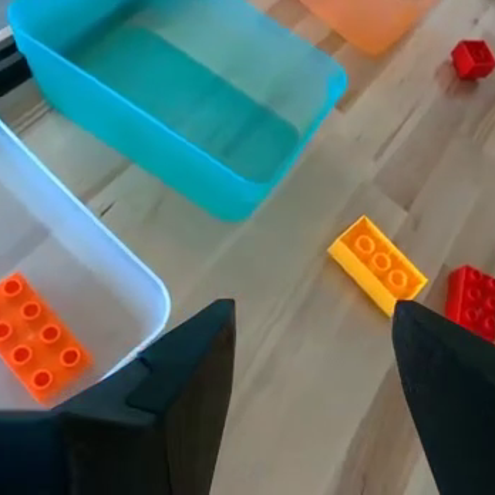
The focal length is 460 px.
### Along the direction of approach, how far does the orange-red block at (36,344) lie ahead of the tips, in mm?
104 mm

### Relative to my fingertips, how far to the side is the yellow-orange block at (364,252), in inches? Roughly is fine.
2 in to the right

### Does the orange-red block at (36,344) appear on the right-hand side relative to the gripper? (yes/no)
no

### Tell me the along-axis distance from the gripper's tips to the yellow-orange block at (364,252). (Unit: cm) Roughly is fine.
20 cm

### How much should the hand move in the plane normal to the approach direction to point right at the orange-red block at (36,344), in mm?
135 mm to the left / 73 mm down

